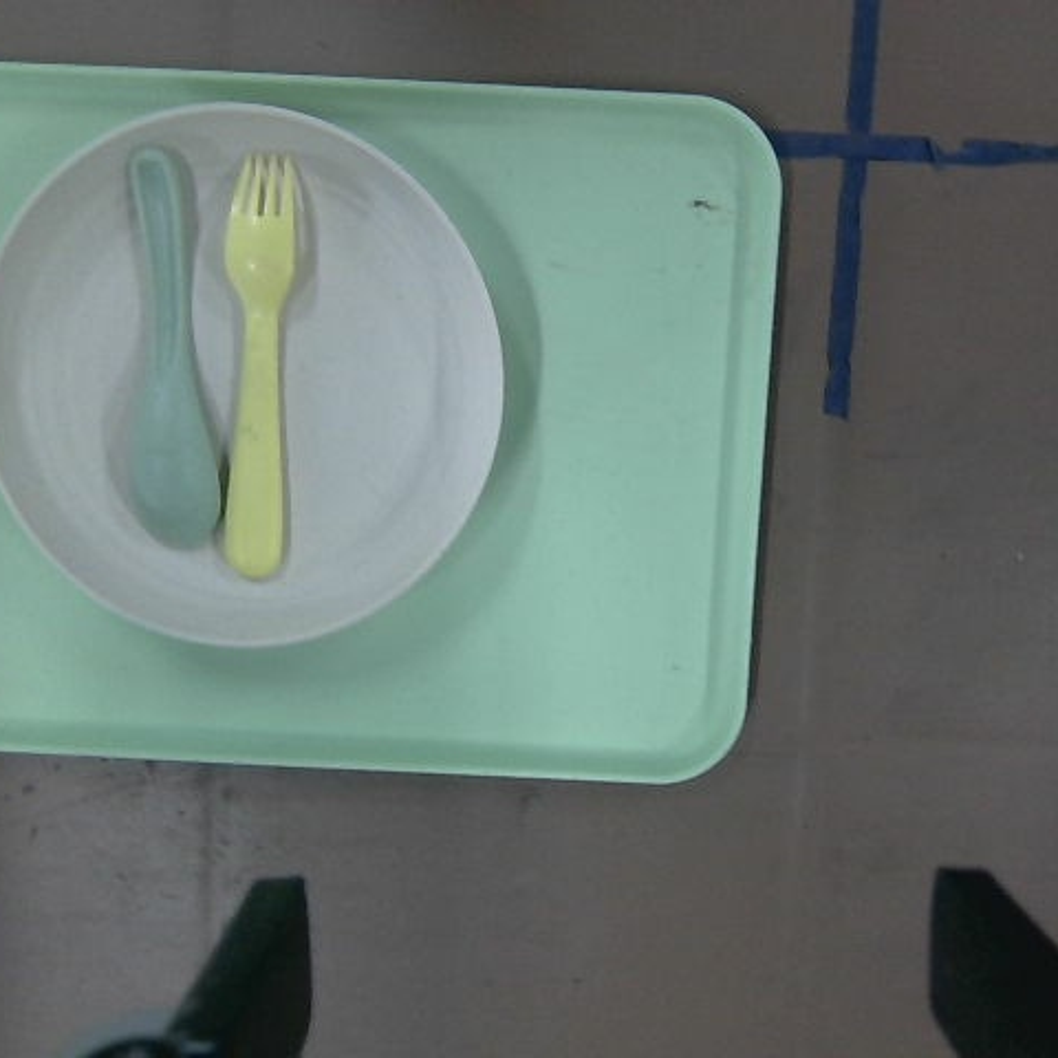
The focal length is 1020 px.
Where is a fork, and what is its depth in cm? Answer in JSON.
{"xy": [261, 236], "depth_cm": 38.1}
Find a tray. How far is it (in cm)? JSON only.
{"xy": [574, 640], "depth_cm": 41.4}
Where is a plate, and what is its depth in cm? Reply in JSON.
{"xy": [393, 362], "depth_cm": 40.2}
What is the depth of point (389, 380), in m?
0.402
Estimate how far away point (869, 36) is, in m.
0.391
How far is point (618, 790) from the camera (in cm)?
42.1
